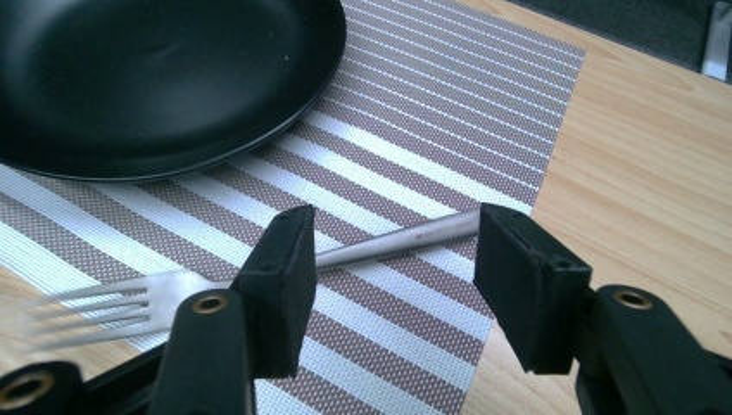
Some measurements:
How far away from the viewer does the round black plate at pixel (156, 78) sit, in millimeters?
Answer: 217 mm.
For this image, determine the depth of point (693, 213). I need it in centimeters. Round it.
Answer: 21 cm.
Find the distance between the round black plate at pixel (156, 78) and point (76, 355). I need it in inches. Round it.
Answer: 6 in.
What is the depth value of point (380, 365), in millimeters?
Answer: 157 mm.
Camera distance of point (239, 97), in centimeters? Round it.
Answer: 21 cm.
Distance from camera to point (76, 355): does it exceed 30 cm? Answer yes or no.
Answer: No.
